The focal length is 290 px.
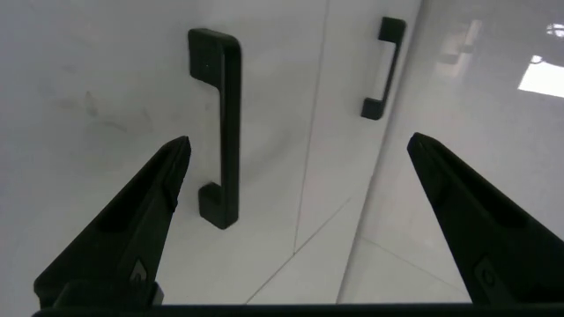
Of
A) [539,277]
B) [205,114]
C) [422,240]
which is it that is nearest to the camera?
[539,277]

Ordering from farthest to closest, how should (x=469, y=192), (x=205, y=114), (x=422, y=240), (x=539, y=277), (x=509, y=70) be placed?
(x=422, y=240) > (x=509, y=70) > (x=205, y=114) > (x=469, y=192) > (x=539, y=277)

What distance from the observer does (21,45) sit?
0.081 metres

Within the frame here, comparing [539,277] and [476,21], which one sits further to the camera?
[476,21]

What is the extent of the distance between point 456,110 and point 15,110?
1.593 ft

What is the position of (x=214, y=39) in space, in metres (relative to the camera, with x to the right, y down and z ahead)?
(-0.025, -0.048, 0.111)

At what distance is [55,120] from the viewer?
93 mm

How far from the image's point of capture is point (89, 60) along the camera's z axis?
3.68 inches

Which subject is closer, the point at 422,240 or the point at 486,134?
the point at 486,134

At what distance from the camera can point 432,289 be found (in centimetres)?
56.4

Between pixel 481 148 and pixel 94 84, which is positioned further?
pixel 481 148

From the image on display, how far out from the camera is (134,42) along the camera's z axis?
101 millimetres

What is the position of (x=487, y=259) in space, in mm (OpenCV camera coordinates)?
(59, 27, 82)

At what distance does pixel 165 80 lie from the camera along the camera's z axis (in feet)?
0.376

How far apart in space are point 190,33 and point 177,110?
0.105 feet

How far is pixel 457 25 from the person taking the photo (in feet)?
1.285

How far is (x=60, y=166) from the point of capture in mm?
99

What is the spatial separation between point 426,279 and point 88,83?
25.12 inches

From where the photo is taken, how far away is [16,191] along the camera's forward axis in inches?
3.66

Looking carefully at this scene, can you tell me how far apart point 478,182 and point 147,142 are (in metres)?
0.123

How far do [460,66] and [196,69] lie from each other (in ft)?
1.364

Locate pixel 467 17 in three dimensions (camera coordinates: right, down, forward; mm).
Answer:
(249, -195, 381)

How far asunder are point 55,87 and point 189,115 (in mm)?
51
